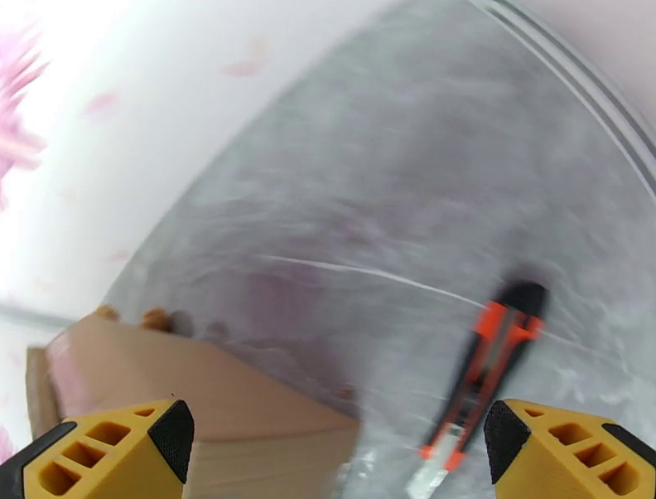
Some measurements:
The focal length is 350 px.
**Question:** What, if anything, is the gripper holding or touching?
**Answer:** The gripper does not appear to be holding anything between its jaws.

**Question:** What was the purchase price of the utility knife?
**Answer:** The photo cannot show that.

**Question:** Give me the depth of the spot at pixel [404, 131]. Tell me briefly.
**Answer:** Roughly 30.1 cm.

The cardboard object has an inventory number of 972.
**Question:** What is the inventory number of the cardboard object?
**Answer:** The inventory number of the cardboard object is 972.

**Question:** Need to know if the spot at pixel [500, 25] is further from the camera than the utility knife seen at [494, 361]. Answer yes or no.
**Answer:** yes

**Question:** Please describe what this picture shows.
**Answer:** Between two yellow gripper fingers with black pads, the picture shows a red and black utility knife on a mottled grey surface, with a brown cardboard object at the lower left and a white area with pink patterning at the upper left.

